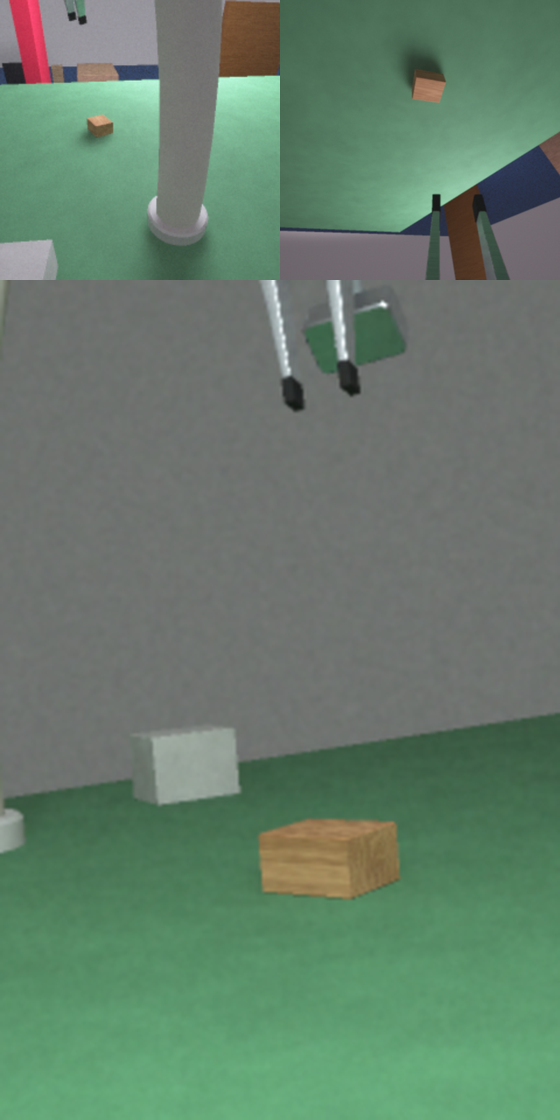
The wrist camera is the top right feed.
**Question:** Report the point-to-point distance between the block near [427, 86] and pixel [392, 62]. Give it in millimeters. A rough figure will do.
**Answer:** 73

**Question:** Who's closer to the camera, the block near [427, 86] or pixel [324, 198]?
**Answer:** block near [427, 86]

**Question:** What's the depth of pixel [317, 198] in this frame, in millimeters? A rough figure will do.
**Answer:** 649

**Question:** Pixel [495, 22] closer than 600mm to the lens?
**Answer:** yes

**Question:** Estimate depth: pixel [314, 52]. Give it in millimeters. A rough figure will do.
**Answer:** 279

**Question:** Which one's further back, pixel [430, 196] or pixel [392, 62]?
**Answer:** pixel [430, 196]

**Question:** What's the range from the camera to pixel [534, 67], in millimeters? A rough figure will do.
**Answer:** 308

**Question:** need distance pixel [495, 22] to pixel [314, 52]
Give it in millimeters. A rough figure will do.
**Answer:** 292

